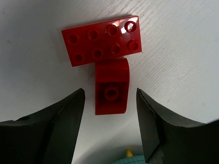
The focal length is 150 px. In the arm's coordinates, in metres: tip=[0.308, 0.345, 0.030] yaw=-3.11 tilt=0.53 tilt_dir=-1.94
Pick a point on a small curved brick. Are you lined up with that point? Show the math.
Small curved brick: pixel (112, 86)
Where the gripper would land: (110, 91)
Offset right in the image ≈ 0.001 m
Offset up in the image ≈ 0.009 m
Image right, in the arm's axes = (cos(yaw), sin(yaw)) = (cos(-3.11), sin(-3.11)) = (-1.000, -0.032)
Image up, in the arm's axes = (-sin(yaw), cos(yaw)) = (0.032, -1.000)
Move = offset right × image right + offset up × image up = 0.001 × (-1.000, -0.032) + 0.009 × (0.032, -1.000) = (-0.001, -0.009) m
Target = tip + move = (0.308, 0.345) + (-0.001, -0.009) = (0.307, 0.336) m
Distance to move = √((-0.001)² + (-0.009)²) = 0.009 m
Lined up (within 0.02 m)? 0.009 < 0.02, so yes
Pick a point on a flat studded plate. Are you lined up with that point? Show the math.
Flat studded plate: pixel (101, 40)
Where the gripper would land: (110, 91)
Offset right in the image ≈ -0.006 m
Offset up in the image ≈ 0.051 m
Image right, in the arm's axes = (cos(yaw), sin(yaw)) = (cos(-3.11), sin(-3.11)) = (-1.000, -0.032)
Image up, in the arm's axes = (-sin(yaw), cos(yaw)) = (0.032, -1.000)
Move = offset right × image right + offset up × image up = -0.006 × (-1.000, -0.032) + 0.051 × (0.032, -1.000) = (0.008, -0.051) m
Target = tip + move = (0.308, 0.345) + (0.008, -0.051) = (0.316, 0.294) m
Distance to move = √(0.008² + (-0.051)²) = 0.052 m
Lined up (within 0.02 m)? 0.052 ≥ 0.02, so no
